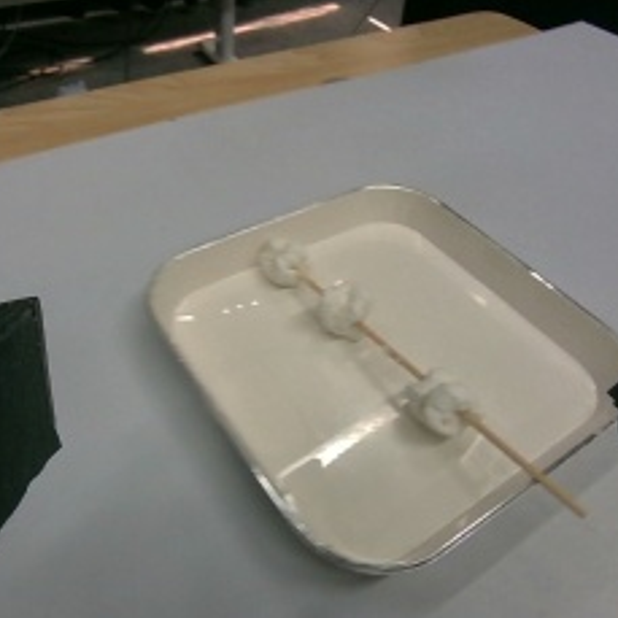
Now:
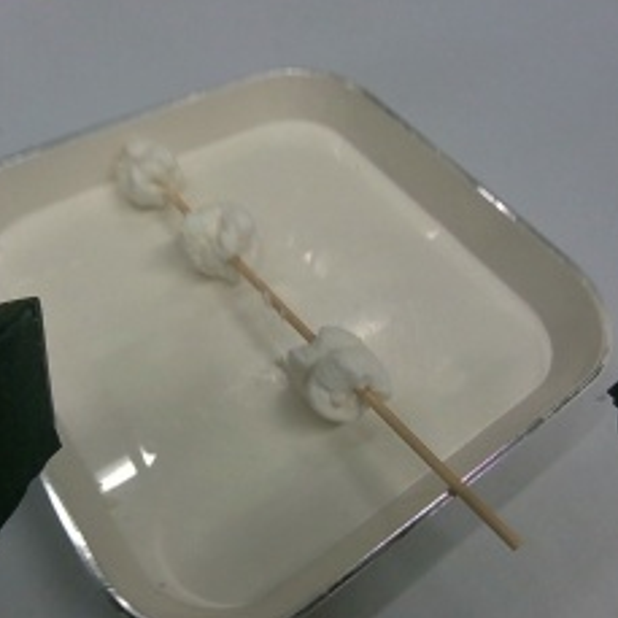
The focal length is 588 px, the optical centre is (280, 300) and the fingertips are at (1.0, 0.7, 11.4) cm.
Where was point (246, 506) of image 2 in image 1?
[383, 495]
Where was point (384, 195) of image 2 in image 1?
[459, 278]
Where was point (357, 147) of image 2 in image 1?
[433, 242]
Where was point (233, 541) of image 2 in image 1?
[376, 518]
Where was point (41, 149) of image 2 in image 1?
[211, 243]
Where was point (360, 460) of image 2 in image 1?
[461, 466]
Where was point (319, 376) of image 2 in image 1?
[433, 401]
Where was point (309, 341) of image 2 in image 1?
[419, 379]
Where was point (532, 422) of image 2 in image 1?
[587, 436]
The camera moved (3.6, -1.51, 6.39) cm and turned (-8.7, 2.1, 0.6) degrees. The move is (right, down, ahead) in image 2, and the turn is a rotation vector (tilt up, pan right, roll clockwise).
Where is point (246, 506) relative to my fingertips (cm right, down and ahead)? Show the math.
Same point in image 1: (383, 495)
Lens distortion: small
Corrected for the turn = (383, 495) rotated by (8.7, -2.1, -0.6) degrees = (359, 398)
Disparity in x = 359 - 246 = 113 px
Pixels from centre = 359 - 280 = 79 px
Depth = (focal length · move right - pixels from centre · move ahead) / disparity = (588 · 3.6 - 79 · 6.39) / 113 = (2116.8 - 504.81) / 113 = 1611.99 / 113 = 14.3 cm
Right of the camera = (x - centre x) · depth / focal length = (246 - 280) · 14.3 / 588 = -0.8 cm
Down from the camera = (y - centre y) · depth / focal length = (506 - 300) · 14.3 / 588 = 5.0 cm
From the fingertips = (right, down, depth) - fingertips = (-0.8, 5.0, 14.3) - (1.0, 0.7, 11.4) = (-1.8, 4.3, 2.9) cm
Is that point where the fingertips would close? no
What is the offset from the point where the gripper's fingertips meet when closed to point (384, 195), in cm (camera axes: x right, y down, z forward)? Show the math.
Same point in image 1: (459, 278)
Lens distortion: small
Corrected for the turn = (459, 278) rotated by (8.7, -2.1, -0.6) degrees = (438, 186)
Disparity in x = 438 - 384 = 54 px
Pixels from centre = 438 - 280 = 158 px
Depth = (focal length · move right - pixels from centre · move ahead) / disparity = (588 · 3.6 - 158 · 6.39) / 54 = (2116.8 - 1009.62) / 54 = 1107.18 / 54 = 20.5 cm
Right of the camera = (x - centre x) · depth / focal length = (384 - 280) · 20.5 / 588 = 3.6 cm
Down from the camera = (y - centre y) · depth / focal length = (195 - 300) · 20.5 / 588 = -3.7 cm
From the fingertips = (right, down, depth) - fingertips = (3.6, -3.7, 20.5) - (1.0, 0.7, 11.4) = (2.6, -4.4, 9.1) cm
Is that point where the fingertips would close? no
